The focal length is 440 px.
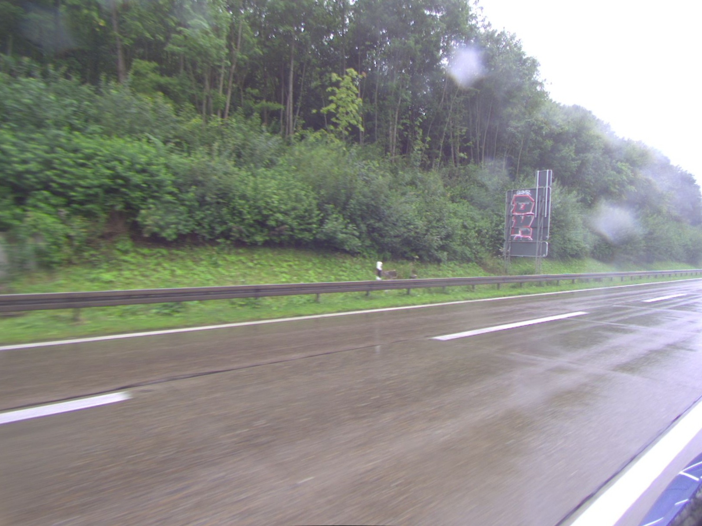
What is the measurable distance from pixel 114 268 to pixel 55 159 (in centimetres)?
347

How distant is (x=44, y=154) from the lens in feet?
39.7

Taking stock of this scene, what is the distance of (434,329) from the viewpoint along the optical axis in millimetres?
9147

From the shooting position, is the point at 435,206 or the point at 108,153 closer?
the point at 108,153

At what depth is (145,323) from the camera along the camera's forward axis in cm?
884

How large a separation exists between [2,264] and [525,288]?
1902 centimetres

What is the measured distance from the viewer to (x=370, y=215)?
2018 cm

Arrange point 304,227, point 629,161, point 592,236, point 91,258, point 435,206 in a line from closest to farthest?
point 91,258 → point 304,227 → point 435,206 → point 592,236 → point 629,161

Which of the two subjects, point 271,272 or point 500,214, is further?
point 500,214

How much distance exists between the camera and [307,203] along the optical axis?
688 inches

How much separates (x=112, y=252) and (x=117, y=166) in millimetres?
2464

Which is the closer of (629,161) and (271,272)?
(271,272)

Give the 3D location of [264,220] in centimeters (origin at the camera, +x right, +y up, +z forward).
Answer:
(-329, 156, 1651)

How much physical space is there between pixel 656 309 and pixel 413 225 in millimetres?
10299

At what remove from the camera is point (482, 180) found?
32.0m

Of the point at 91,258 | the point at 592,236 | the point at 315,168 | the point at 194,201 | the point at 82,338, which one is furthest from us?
the point at 592,236

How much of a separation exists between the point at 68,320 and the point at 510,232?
22499 mm

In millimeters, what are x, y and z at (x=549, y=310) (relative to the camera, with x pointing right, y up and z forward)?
(5631, -1308, 12512)

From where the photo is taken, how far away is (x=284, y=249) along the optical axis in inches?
680

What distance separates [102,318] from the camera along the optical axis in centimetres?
895

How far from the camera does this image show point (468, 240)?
2508 centimetres

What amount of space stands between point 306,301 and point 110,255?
5945 millimetres

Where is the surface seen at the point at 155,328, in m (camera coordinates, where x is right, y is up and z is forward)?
(-3.95, -1.28, 8.76)
